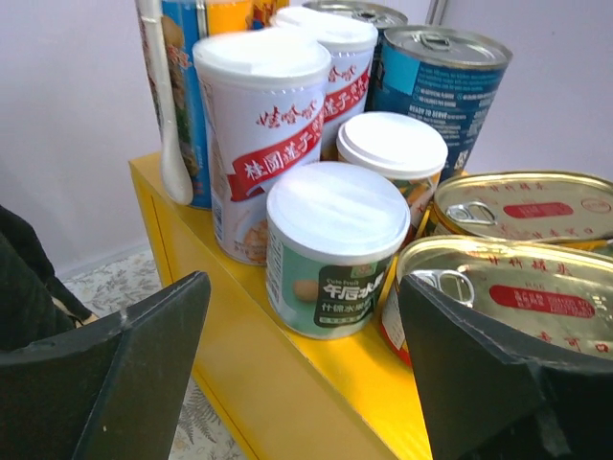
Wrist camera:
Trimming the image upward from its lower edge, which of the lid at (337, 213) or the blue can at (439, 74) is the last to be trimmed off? the blue can
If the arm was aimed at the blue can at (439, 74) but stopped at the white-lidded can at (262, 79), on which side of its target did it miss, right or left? left
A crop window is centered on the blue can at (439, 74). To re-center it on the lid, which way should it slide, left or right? left
